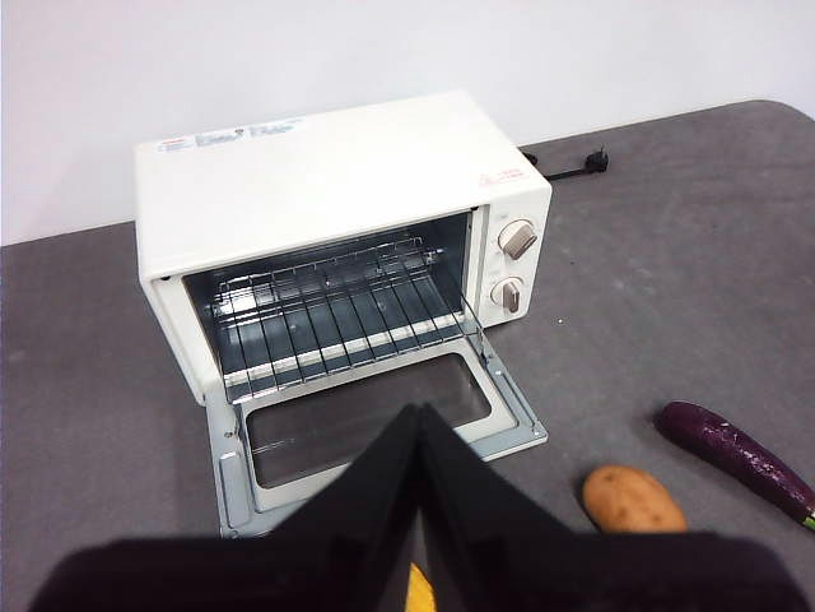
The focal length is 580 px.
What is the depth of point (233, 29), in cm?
69.4
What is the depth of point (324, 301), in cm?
66.2
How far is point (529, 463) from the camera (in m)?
0.556
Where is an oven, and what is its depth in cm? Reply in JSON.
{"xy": [330, 153], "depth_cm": 56.2}
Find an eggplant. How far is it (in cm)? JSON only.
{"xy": [737, 446], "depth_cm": 52.8}
